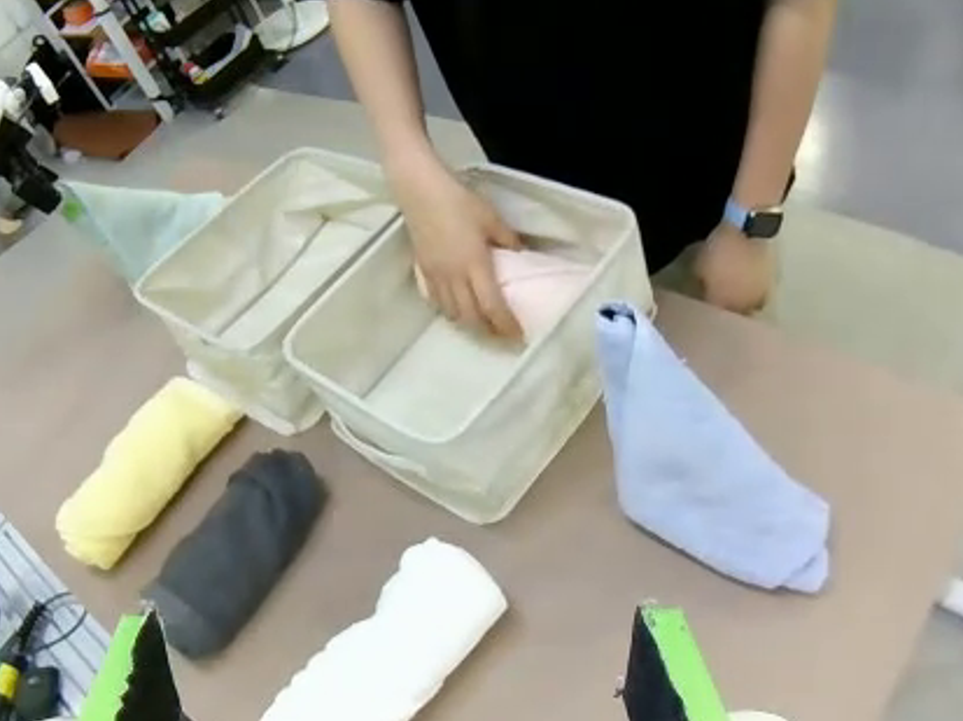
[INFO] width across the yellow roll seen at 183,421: 8.2 centimeters
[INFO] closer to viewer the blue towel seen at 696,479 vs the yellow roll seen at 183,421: the blue towel
